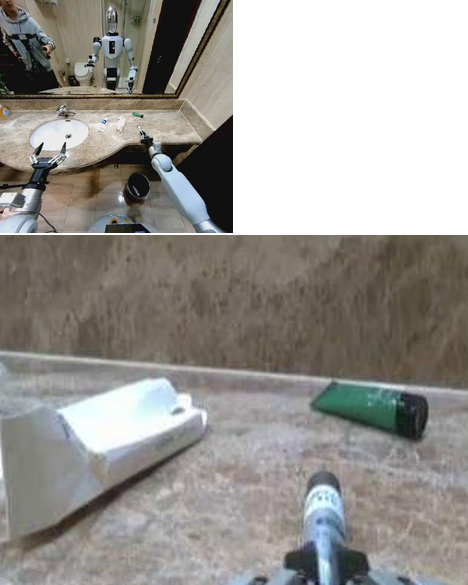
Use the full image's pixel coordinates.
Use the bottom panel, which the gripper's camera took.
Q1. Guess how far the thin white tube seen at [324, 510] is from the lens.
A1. approximately 24.8 cm

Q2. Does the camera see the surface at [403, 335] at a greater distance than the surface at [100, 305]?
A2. no

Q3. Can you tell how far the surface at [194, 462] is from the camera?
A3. approximately 35.1 cm

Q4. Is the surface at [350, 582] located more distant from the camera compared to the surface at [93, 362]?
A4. no

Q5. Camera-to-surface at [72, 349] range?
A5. approximately 56.6 cm

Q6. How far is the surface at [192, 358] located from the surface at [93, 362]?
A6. approximately 10.9 cm

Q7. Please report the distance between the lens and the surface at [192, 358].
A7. approximately 53.0 cm

